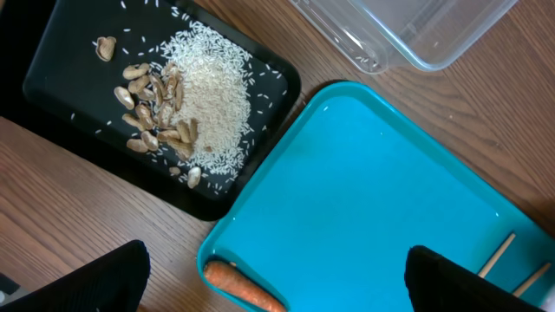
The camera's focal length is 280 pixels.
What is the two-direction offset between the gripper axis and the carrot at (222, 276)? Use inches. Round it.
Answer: Go 3 in to the left and 8 in down.
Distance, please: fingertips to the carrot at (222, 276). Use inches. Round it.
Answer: Estimated at 11 in.
